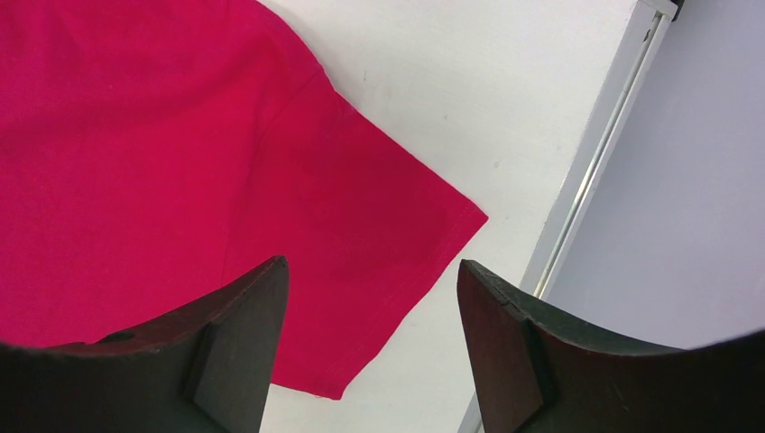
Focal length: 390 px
Q: What's the approach distance from the fingertips to the red cloth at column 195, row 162?
A: approximately 8.3 cm
Q: The red cloth, left of the hand or right of it?
A: left
